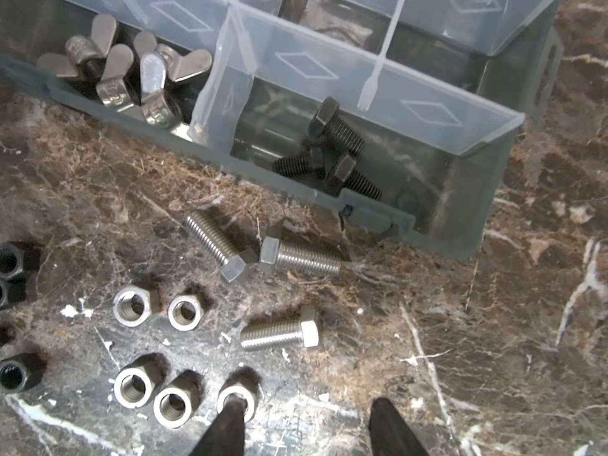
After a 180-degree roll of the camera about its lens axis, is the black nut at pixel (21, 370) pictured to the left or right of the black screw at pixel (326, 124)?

right

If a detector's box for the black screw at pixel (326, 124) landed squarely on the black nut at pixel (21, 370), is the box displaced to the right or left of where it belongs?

left

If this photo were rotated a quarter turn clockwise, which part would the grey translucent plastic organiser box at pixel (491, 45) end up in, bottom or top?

bottom

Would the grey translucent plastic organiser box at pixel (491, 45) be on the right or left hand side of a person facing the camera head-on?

left

